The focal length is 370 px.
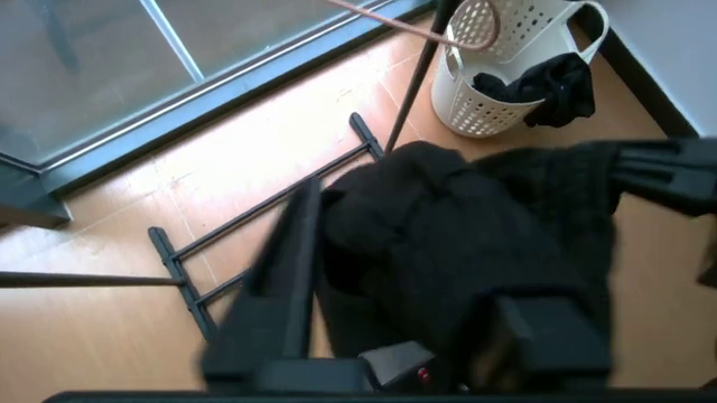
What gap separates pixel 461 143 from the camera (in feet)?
4.271

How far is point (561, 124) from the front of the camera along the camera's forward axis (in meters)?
1.085

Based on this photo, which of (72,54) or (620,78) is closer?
(72,54)

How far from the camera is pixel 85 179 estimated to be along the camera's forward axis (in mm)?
1175

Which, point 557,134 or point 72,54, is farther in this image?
point 557,134

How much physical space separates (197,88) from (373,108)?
1.991 ft

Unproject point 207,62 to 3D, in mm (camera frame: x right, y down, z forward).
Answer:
(-473, -454, 1174)

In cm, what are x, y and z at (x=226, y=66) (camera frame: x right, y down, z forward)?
(-43.3, -46.3, 123.7)

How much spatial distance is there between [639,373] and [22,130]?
1.970 m

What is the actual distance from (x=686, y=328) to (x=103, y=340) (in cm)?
183.8

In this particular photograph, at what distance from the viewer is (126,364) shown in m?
1.080

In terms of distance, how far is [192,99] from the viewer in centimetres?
123.6

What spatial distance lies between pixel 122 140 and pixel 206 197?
0.329 m

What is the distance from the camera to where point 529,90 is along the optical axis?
3.699 feet

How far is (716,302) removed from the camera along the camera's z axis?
120.1 centimetres

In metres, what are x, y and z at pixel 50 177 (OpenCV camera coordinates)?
(-0.953, -0.080, 1.140)

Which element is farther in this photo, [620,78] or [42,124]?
[620,78]

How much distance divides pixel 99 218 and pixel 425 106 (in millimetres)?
1167

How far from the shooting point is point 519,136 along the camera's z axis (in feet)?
4.385

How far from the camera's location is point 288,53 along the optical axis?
1299 mm

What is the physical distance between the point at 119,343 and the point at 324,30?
122.9cm
